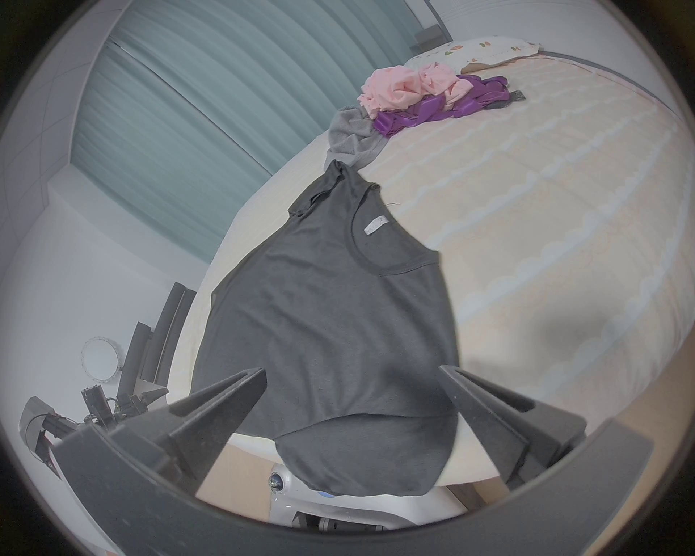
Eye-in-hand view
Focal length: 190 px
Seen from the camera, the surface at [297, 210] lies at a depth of 39.1 centimeters.
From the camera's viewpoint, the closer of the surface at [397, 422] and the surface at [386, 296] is the surface at [397, 422].
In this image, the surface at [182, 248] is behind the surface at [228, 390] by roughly 193.4 centimeters.
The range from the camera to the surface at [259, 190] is 123.2 centimeters.
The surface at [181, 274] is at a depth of 193.0 centimeters.
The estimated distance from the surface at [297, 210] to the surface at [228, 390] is 38.8 centimeters.
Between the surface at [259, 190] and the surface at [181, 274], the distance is 176.3 centimeters.
